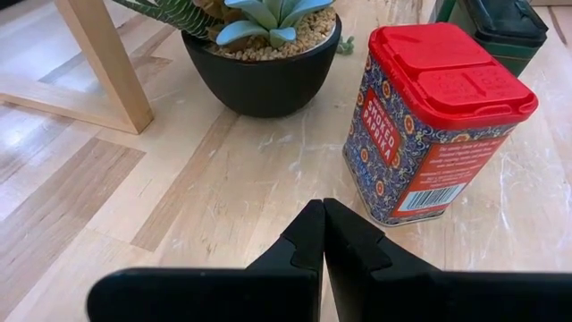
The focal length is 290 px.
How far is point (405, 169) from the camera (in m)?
0.123
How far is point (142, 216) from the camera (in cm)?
15.9
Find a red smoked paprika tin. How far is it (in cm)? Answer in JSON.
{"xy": [443, 101], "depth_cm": 9.9}
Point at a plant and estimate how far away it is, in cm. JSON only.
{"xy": [273, 14], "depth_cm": 13.8}
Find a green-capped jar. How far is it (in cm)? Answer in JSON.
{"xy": [503, 23], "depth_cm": 13.7}
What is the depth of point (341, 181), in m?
0.177
